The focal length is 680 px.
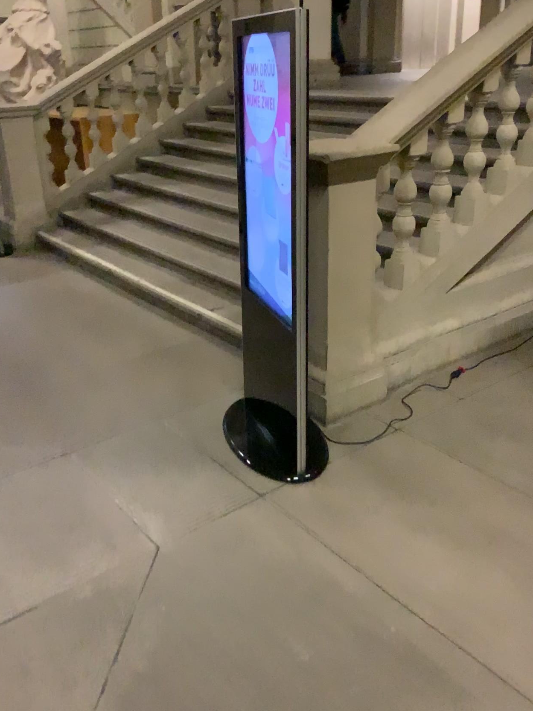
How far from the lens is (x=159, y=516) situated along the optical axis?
107 inches

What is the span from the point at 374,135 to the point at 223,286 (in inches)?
79.2

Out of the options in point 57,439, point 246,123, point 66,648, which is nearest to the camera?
point 66,648

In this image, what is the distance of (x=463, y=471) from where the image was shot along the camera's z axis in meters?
2.94

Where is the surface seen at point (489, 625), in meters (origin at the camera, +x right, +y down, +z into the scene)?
(0.70, 0.84, 2.16)

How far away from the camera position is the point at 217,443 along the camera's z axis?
10.6 feet

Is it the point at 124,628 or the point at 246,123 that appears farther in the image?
the point at 246,123

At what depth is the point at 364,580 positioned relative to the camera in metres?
2.36

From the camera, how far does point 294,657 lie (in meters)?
2.07

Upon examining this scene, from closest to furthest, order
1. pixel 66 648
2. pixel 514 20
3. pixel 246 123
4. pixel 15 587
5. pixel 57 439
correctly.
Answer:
pixel 66 648
pixel 15 587
pixel 246 123
pixel 57 439
pixel 514 20

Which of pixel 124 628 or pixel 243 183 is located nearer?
pixel 124 628

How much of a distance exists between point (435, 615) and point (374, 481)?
76 centimetres

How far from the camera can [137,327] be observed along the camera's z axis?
4.54m

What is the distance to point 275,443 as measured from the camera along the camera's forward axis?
3102mm

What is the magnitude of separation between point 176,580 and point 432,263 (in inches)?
86.4

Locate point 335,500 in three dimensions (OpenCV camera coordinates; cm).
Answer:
(28, 59, 278)

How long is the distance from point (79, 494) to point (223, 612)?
0.92 metres

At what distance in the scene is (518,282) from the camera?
165 inches

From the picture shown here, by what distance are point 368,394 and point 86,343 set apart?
73.6 inches

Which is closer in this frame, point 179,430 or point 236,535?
point 236,535

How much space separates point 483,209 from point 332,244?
1243 mm

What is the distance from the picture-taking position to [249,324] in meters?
3.44

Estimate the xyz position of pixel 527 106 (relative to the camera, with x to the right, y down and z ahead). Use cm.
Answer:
(152, -145, 390)
